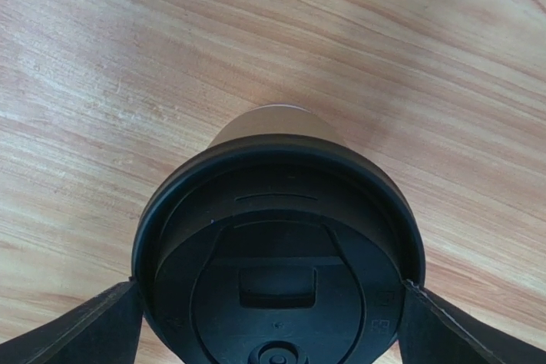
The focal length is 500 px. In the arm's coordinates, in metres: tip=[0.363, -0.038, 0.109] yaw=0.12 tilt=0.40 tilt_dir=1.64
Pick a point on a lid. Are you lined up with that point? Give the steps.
Lid: pixel (278, 267)
Going straight down, the gripper lands at: (264, 292)
Error right in the image ≈ 0.004 m
Error up in the image ≈ 0.017 m
Image right, in the arm's axes = (cos(yaw), sin(yaw)) = (cos(0.12), sin(0.12)) = (0.993, 0.120)
Image up, in the arm's axes = (-sin(yaw), cos(yaw)) = (-0.120, 0.993)
Move = error right · image right + error up · image up = 0.004 · (0.993, 0.120) + 0.017 · (-0.120, 0.993) = (0.002, 0.017) m
Target = tip + move = (0.363, -0.038) + (0.002, 0.017) = (0.365, -0.021) m
Distance to move = √(0.002² + 0.017²) = 0.017 m
Lined up (within 0.02 m)? 0.017 < 0.02, so yes
